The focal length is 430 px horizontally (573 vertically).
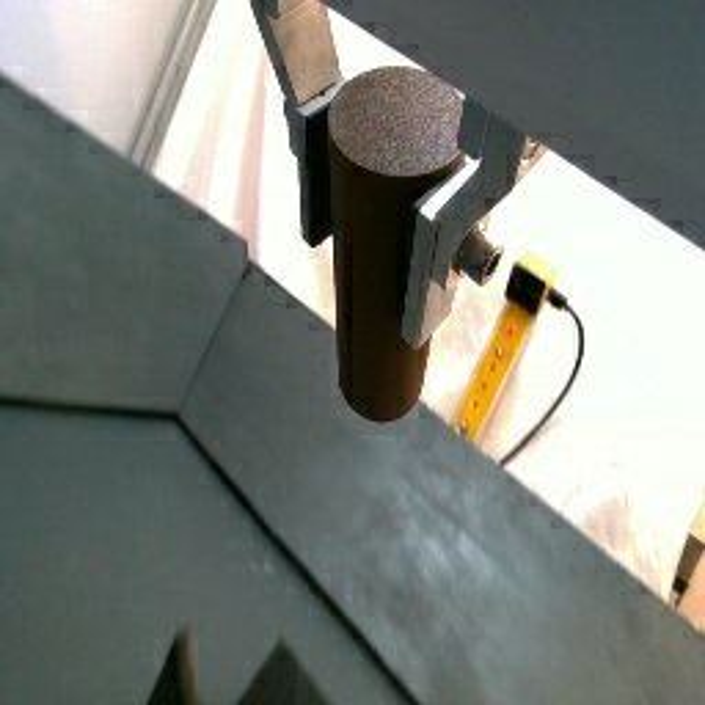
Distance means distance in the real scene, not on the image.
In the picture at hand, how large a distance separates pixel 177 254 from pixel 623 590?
52.6cm

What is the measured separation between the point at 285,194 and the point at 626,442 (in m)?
0.567

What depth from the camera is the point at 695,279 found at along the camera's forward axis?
0.438m

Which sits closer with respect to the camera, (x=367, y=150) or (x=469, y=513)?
(x=367, y=150)

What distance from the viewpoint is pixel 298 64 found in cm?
12.2

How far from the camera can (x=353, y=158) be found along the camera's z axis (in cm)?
11.5

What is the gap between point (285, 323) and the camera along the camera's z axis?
0.554 m

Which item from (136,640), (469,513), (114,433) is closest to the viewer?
(136,640)

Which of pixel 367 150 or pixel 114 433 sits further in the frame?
pixel 114 433

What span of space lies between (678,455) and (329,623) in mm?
345

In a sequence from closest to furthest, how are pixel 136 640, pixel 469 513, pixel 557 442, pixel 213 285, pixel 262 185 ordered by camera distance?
pixel 136 640 < pixel 469 513 < pixel 557 442 < pixel 213 285 < pixel 262 185

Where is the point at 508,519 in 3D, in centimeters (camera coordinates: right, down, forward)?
(16.0, 12.0, 41.9)

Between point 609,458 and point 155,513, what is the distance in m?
0.435

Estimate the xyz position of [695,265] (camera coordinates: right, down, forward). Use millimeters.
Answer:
(365, -70, 443)

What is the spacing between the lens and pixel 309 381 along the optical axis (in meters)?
0.504

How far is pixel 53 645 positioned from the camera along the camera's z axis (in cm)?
21.3

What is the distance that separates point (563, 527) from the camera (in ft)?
1.370

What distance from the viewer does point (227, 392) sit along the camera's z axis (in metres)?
0.489

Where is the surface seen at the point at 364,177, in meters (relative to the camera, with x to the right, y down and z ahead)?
(0.006, -0.036, 0.115)

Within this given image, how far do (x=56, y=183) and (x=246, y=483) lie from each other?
0.269 m

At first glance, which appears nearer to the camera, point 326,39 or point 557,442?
point 326,39

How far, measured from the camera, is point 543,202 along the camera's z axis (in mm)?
563

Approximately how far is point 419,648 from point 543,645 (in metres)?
0.105
